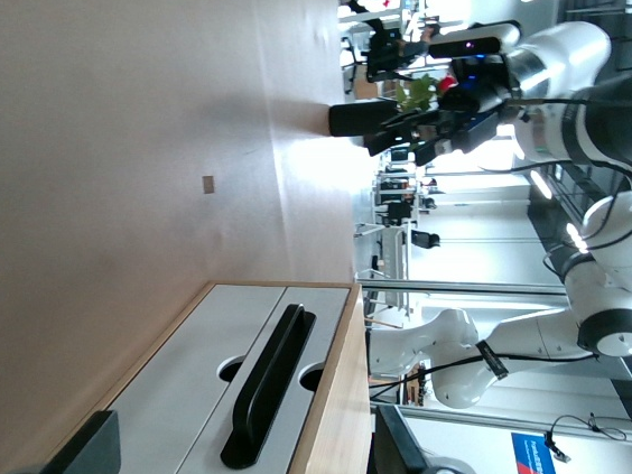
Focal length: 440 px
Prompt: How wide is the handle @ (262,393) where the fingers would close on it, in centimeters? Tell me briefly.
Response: The span of the handle @ (262,393) from edge to edge is 3.4cm.

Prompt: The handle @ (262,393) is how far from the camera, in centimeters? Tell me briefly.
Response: The depth of the handle @ (262,393) is 36.1cm.

